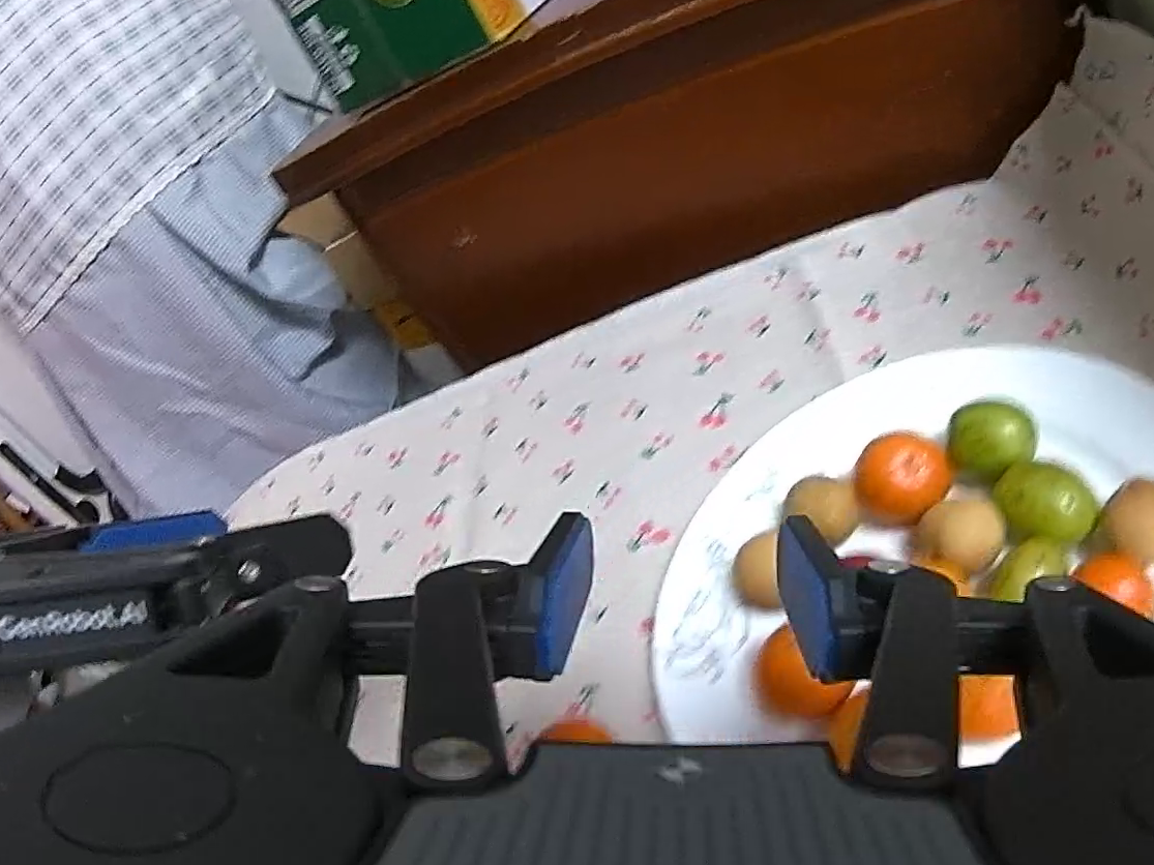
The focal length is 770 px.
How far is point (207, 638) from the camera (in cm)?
7.0
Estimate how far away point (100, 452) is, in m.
0.635
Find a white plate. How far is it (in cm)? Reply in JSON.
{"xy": [1111, 423], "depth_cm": 24.5}
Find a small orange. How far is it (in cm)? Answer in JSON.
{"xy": [904, 470], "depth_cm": 25.0}
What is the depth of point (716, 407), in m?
0.356
